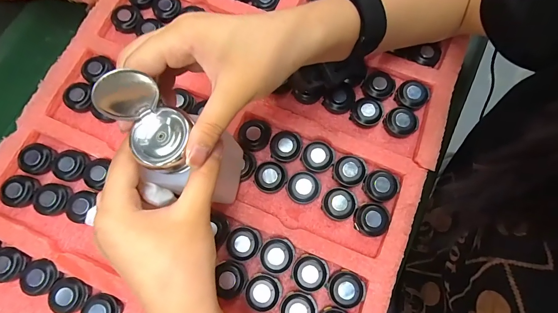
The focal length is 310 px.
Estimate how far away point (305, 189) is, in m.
0.274
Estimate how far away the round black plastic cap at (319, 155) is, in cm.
28.9
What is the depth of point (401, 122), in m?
0.290
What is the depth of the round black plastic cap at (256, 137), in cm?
28.8
